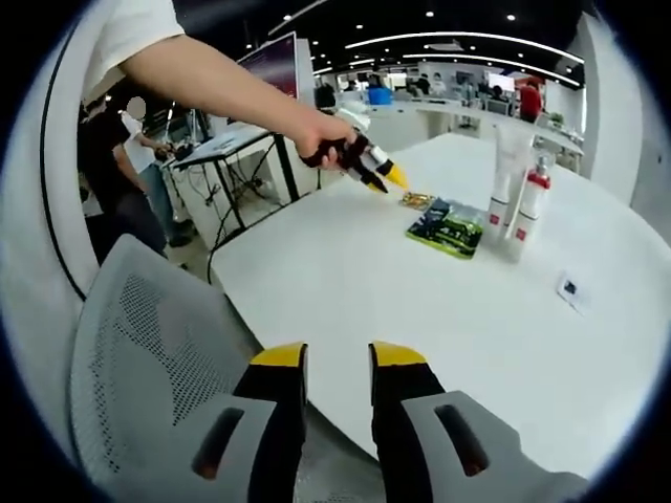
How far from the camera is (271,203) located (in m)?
2.06

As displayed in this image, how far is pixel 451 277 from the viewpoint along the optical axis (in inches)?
10.47

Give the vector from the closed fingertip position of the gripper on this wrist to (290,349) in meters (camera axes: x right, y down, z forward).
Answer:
(-0.034, -0.006, -0.030)

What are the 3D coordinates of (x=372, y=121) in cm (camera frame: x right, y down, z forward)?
(47.4, -171.5, 262.6)

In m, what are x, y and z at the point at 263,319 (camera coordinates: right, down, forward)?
(-0.093, 0.090, 0.259)

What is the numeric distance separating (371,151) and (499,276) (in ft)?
0.92

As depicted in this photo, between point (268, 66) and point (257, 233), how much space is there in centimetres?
46.9

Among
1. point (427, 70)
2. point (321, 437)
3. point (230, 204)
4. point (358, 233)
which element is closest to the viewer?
point (321, 437)

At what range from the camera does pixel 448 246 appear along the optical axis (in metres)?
0.30

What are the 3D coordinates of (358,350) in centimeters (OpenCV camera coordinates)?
(2.1, 10.7, 21.3)

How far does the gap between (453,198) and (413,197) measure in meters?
0.09

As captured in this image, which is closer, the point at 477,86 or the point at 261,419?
the point at 261,419

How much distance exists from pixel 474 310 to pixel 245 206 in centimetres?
227.2

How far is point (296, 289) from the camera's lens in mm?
291

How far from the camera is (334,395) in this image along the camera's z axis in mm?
178

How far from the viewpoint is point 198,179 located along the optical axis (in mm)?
1371

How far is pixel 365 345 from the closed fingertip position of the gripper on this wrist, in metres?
0.10

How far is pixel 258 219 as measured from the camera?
1.89 metres

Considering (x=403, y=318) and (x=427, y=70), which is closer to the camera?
(x=403, y=318)

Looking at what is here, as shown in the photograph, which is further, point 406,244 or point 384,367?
point 406,244

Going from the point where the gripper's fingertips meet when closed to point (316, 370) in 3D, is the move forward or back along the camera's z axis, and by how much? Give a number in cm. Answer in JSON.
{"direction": "forward", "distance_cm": 7.3}

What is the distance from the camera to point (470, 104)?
3567mm

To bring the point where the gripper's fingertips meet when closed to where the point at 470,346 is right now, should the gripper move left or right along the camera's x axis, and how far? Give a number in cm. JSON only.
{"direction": "right", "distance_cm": 13.0}

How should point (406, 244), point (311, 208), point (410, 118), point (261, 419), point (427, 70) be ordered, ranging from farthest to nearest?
point (427, 70) > point (410, 118) > point (311, 208) > point (406, 244) > point (261, 419)

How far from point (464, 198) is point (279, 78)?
1.792 ft

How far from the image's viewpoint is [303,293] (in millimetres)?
284

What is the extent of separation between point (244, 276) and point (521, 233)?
412 millimetres
